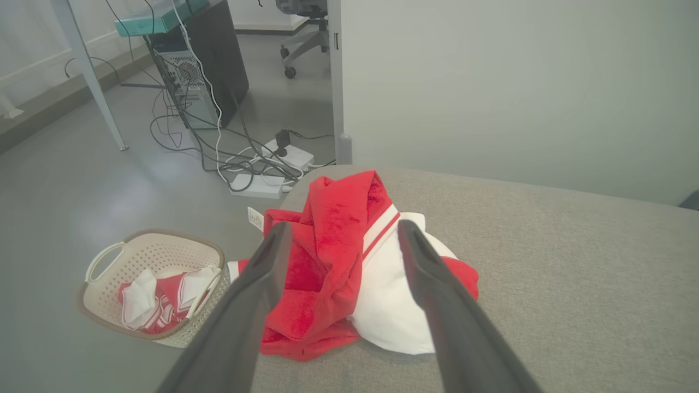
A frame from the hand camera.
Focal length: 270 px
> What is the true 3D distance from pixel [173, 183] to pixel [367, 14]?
about 96.9 centimetres
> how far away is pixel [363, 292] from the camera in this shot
about 22.4 centimetres
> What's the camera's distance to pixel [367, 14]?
about 56.9 centimetres
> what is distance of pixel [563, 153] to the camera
about 66.3 centimetres
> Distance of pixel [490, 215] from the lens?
about 38.8 centimetres
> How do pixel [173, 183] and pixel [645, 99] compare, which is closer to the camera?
pixel [645, 99]
